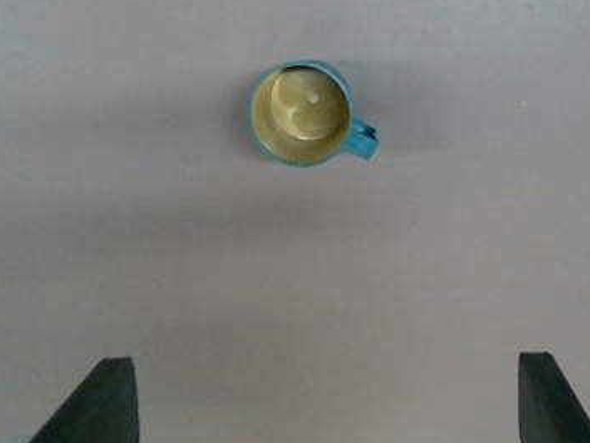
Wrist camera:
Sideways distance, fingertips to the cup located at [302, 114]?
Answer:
It's 4.8 centimetres left.
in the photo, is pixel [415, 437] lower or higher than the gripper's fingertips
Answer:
In the photo, pixel [415, 437] appears lower than the gripper's fingertips.
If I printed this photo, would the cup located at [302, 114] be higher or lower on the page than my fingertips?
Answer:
The cup located at [302, 114] is higher in the photo.
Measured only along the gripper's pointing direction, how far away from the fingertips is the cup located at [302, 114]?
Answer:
43.4 centimetres along the approach axis.
